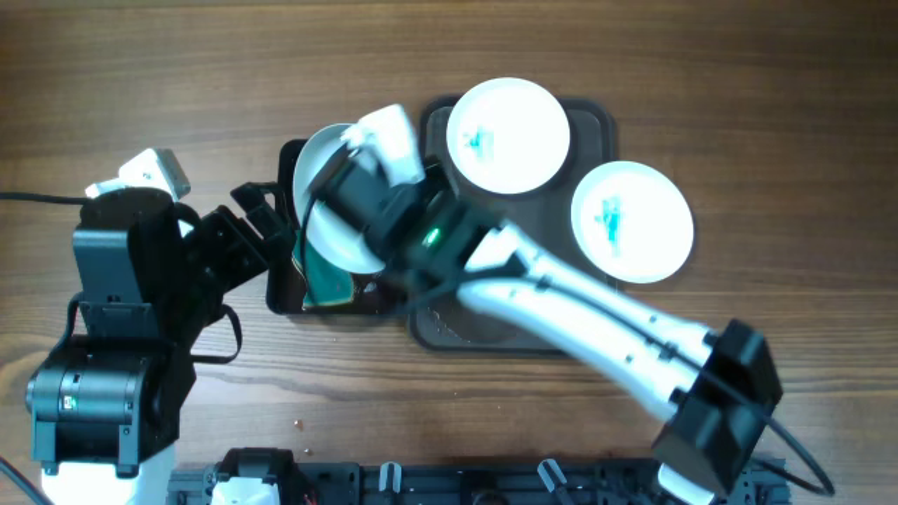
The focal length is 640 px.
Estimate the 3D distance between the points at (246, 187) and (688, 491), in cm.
51.4
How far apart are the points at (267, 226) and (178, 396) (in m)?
0.173
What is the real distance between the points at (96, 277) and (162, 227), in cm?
4.9
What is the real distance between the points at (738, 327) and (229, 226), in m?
0.391
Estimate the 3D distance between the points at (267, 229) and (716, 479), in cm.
39.5
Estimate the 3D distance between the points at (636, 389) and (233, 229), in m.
0.336
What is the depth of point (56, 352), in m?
0.400
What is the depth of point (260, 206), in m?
0.541
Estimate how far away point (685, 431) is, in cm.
40.8
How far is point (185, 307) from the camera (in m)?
0.462
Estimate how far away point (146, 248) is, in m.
0.414
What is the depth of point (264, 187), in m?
0.573
